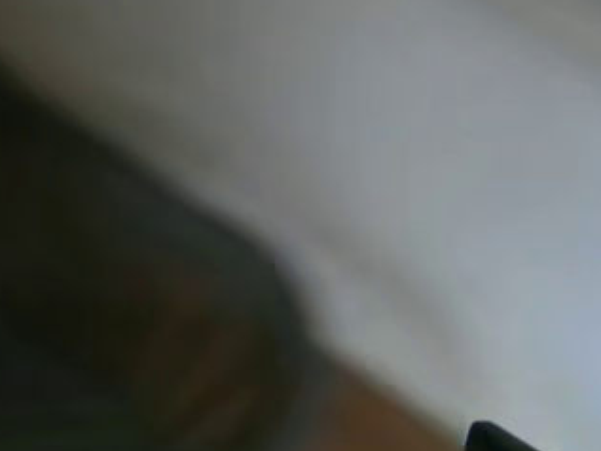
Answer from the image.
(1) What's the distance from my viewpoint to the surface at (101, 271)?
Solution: About 22.0 inches.
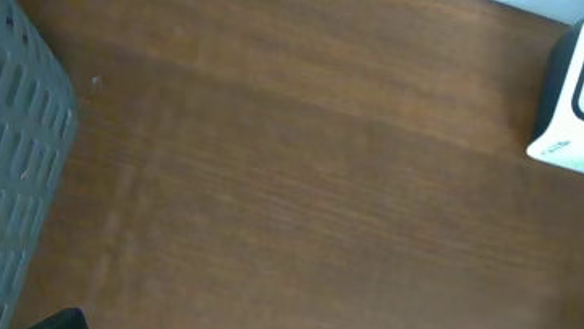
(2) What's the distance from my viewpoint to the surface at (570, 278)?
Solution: About 17.4 inches.
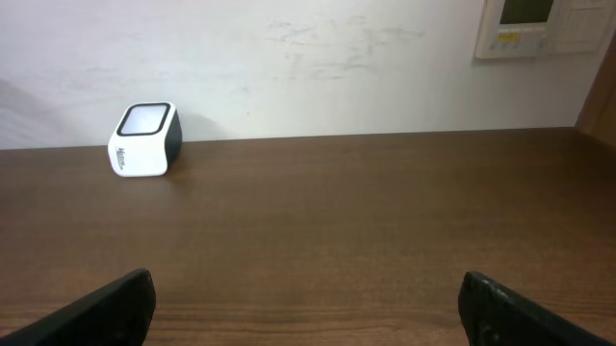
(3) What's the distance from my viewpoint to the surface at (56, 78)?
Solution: About 22.4 inches.
